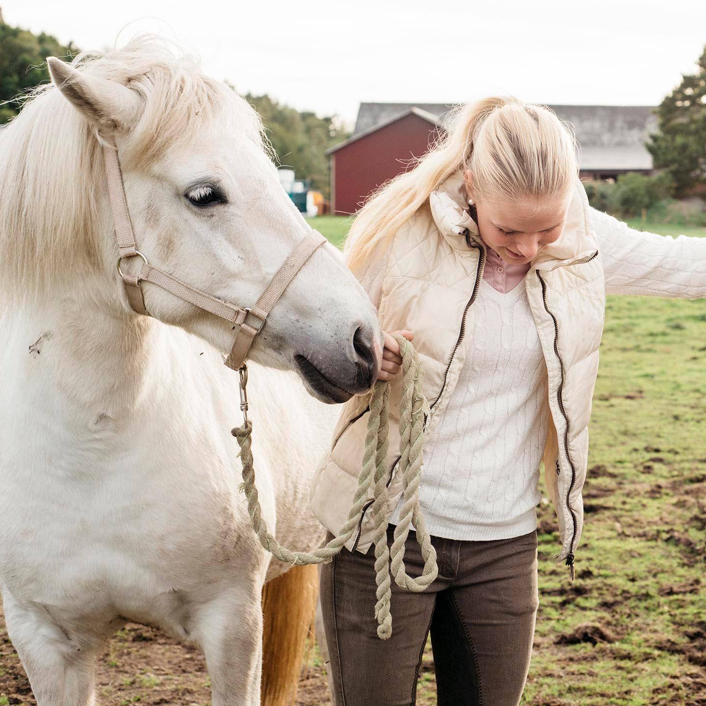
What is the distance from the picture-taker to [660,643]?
305cm

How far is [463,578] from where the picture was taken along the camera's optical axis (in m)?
1.81

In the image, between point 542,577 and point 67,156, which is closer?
point 67,156

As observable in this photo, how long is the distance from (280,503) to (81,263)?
3.12 ft

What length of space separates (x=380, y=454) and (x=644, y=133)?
150 feet

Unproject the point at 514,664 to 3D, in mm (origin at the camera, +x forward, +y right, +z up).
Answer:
(1813, 374, -722)

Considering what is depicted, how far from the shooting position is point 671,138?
3245cm

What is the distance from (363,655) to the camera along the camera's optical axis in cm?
177

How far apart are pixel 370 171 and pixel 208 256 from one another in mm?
34083

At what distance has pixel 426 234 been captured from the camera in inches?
71.4

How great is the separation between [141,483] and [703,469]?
162 inches

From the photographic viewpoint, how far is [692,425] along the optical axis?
5.74m

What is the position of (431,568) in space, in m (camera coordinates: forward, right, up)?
(1.65, 0.17, -0.45)

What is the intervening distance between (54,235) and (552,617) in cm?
259

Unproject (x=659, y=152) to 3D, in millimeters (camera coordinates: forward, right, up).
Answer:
(32230, 12619, 8264)

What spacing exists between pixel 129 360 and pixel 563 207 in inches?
39.0

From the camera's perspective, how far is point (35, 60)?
27.2m

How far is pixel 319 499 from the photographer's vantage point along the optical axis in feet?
6.17

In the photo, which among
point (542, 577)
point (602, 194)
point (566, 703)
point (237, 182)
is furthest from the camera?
point (602, 194)

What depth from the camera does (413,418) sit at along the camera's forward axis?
1.63 m

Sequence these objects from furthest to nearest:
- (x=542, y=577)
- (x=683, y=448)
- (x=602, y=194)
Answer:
1. (x=602, y=194)
2. (x=683, y=448)
3. (x=542, y=577)

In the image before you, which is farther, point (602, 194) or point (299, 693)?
point (602, 194)

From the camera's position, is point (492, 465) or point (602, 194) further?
point (602, 194)
